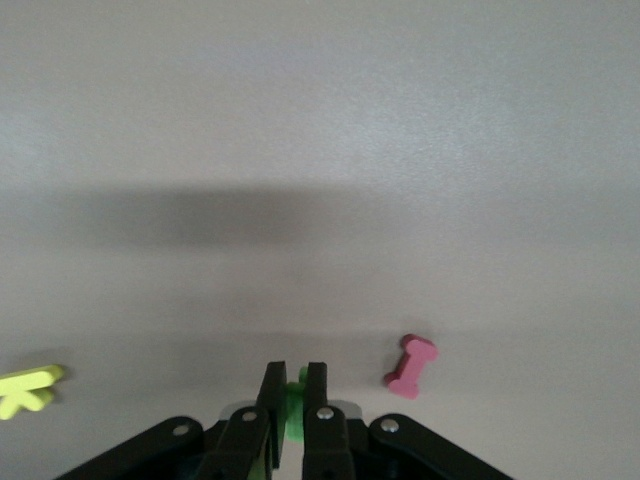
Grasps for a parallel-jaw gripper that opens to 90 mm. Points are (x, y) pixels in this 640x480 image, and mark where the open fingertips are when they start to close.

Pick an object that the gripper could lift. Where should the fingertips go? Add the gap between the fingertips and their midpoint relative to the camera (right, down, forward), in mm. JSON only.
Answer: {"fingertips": [[387, 418], [433, 306]], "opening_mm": 67, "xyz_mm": [46, 64, 202]}

